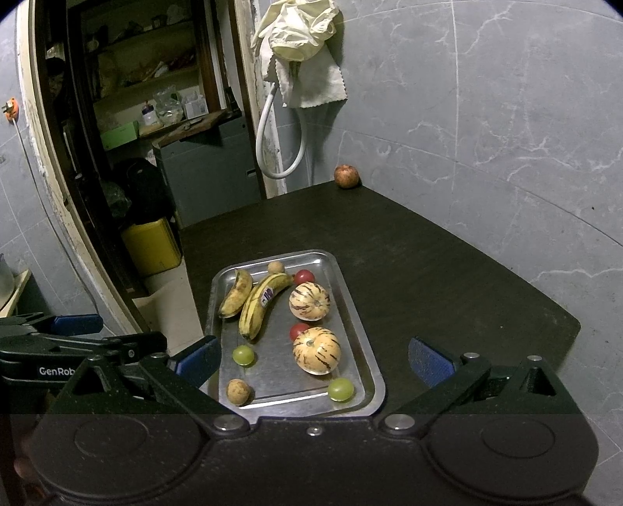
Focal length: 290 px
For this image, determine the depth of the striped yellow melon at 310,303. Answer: 36.6 centimeters
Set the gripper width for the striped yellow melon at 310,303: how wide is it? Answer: 5.3 centimeters
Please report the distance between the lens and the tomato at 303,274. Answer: 43.2 centimeters
